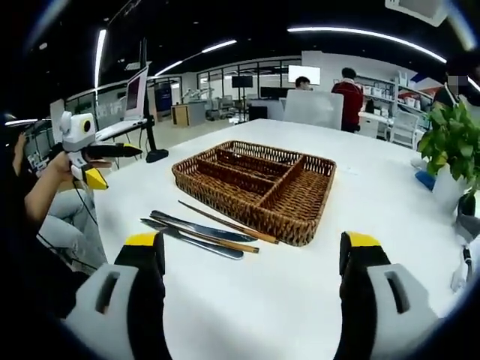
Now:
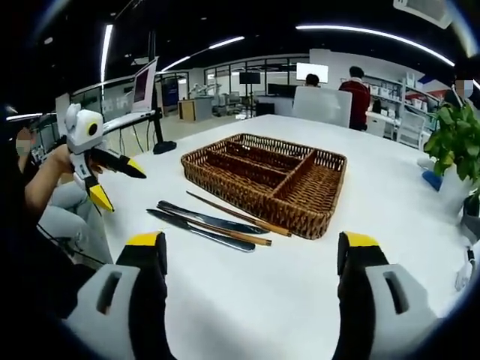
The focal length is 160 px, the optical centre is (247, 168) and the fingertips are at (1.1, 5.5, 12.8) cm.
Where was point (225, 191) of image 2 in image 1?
[214, 200]
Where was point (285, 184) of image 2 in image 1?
[272, 193]
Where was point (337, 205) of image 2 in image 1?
[324, 212]
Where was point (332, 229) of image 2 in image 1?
[320, 235]
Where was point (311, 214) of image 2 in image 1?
[296, 223]
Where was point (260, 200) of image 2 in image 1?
[247, 210]
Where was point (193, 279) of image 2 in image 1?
[186, 285]
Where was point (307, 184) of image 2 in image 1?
[295, 191]
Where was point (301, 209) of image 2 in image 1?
[286, 218]
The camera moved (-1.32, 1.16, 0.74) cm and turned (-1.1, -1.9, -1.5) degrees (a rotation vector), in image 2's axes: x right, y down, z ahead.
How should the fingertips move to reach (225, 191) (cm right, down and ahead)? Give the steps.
Match in image 1: (214, 200)
Lens distortion: small
Corrected for the turn = (214, 200) rotated by (1.1, 1.9, 1.5) degrees = (219, 196)
Disparity in x = 219 − 225 = -6 px, too small to triangulate
Depth ≈ 29.9 cm
Right of the camera = (x − centre x) × depth ÷ focal length = (225 − 247) × 29.9 ÷ 160 = -4.1 cm
Down from the camera = (y − centre y) × depth ÷ focal length = (191 − 168) × 29.9 ÷ 160 = 4.3 cm
From the fingertips = (right, down, depth) − fingertips = (-4.1, 4.3, 29.9) − (1.1, 5.5, 12.8) = (-5.2, -1.2, 17.1) cm
Between the fingers? no
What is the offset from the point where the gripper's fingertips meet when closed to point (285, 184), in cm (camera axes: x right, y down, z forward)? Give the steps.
Match in image 1: (272, 193)
Lens distortion: small
Corrected for the turn = (272, 193) rotated by (1.1, 1.9, 1.5) degrees = (277, 191)
Disparity in x = 277 − 285 = -8 px, too small to triangulate
Depth ≈ 27.9 cm
Right of the camera ≈ 6.8 cm
Down from the camera ≈ 2.9 cm
From the fingertips = (right, down, depth) − fingertips = (6.8, 2.9, 27.9) − (1.1, 5.5, 12.8) = (5.7, -2.6, 15.1) cm
Between the fingers? no
